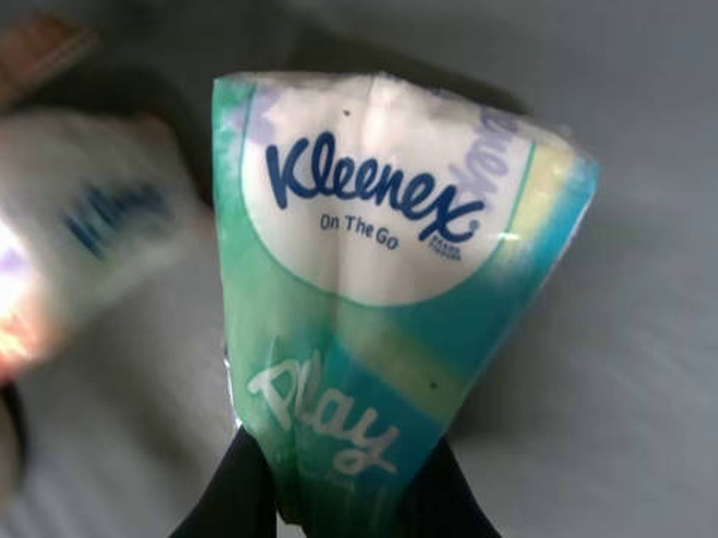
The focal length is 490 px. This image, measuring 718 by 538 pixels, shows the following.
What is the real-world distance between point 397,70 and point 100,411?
10.3cm

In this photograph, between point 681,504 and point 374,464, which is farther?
point 681,504

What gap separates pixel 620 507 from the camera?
10.1 cm

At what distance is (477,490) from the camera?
0.10 meters

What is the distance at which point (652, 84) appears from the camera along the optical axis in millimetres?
80

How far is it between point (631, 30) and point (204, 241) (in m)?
0.08

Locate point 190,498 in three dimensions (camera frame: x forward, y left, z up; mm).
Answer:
(117, 42, -57)

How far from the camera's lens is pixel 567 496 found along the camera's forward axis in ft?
0.33

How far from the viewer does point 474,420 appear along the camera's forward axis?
4.00 inches

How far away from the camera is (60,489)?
0.402ft

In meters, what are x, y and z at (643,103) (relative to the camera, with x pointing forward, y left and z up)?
(0.081, -0.046, 0.027)

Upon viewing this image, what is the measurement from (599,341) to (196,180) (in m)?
0.08

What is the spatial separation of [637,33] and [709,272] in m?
0.04

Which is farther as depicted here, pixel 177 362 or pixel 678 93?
pixel 177 362

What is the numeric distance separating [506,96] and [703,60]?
2.9cm

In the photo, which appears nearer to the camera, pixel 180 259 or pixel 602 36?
pixel 602 36

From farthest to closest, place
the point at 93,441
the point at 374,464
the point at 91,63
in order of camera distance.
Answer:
the point at 93,441 > the point at 91,63 > the point at 374,464

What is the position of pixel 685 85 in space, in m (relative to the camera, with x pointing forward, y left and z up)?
(0.080, -0.051, 0.029)

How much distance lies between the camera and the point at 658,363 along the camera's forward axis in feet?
0.30

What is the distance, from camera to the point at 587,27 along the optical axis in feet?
0.26

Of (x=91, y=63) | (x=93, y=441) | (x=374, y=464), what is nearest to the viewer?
(x=374, y=464)

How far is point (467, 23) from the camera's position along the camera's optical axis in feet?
0.27
